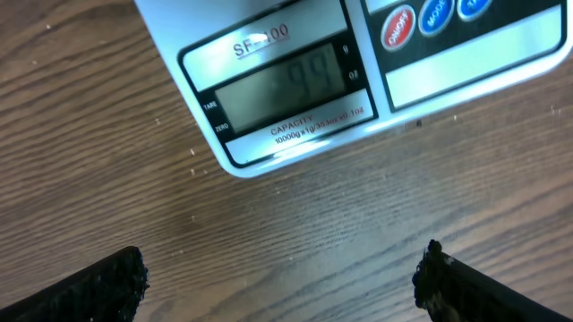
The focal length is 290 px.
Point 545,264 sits 15.6 cm from the camera.
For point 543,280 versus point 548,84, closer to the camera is point 548,84.
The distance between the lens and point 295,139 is 12.9 cm.
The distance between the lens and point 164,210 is 16.2 cm.
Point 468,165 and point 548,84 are 4.8 cm apart.
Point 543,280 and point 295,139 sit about 16.0 cm from each other.
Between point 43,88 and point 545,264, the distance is 27.9 cm.
